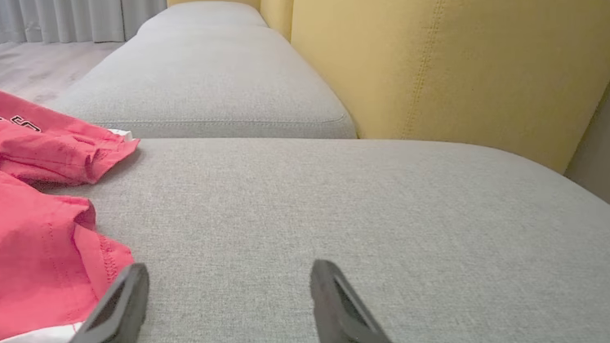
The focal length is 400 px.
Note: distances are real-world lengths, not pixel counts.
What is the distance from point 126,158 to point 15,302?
20.5 cm

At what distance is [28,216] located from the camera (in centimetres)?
21.0

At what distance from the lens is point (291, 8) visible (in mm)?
1713

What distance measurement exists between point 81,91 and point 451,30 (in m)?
0.60

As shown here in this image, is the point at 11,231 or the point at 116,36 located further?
the point at 116,36

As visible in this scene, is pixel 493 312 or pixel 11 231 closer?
pixel 11 231

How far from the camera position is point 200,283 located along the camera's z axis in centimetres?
22.9

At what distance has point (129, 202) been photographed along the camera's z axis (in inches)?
11.73

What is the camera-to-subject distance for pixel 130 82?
2.406 feet

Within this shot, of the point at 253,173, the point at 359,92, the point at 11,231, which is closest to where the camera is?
the point at 11,231

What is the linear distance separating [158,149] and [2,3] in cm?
398.9

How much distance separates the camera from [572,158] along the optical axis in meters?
0.74

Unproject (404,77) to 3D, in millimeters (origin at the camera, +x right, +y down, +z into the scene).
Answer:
(141, -135, 665)

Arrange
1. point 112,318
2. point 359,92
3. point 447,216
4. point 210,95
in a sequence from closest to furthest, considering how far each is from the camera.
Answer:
1. point 112,318
2. point 447,216
3. point 210,95
4. point 359,92

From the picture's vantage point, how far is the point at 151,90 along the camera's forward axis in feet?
2.35

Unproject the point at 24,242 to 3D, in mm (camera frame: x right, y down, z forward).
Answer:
(-158, 38, 200)

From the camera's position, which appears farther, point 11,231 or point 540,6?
point 540,6

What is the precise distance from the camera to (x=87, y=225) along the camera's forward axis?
0.789 feet

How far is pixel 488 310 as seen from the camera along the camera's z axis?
0.815 ft

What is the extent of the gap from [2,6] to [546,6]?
4.10 m

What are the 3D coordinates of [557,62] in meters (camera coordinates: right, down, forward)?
(0.338, -0.144, 0.648)

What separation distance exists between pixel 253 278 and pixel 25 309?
13.0 centimetres

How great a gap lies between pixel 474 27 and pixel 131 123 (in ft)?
1.67
